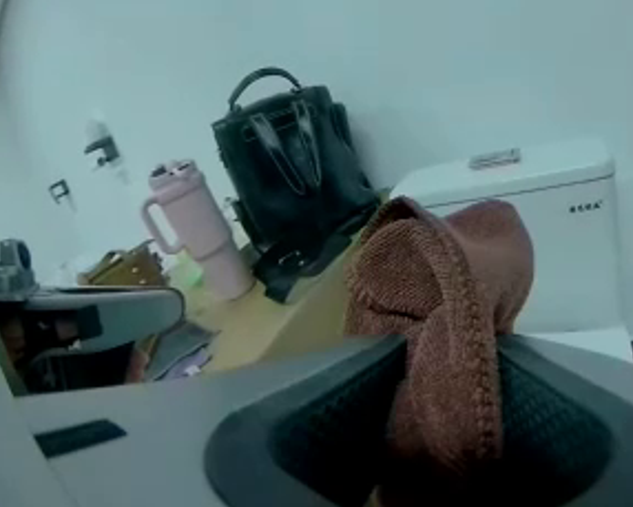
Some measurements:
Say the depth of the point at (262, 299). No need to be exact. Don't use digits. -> six hundred sixteen millimetres
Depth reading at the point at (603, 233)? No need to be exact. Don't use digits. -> three hundred sixty-one millimetres
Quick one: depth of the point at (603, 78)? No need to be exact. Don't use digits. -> three hundred seventy-four millimetres
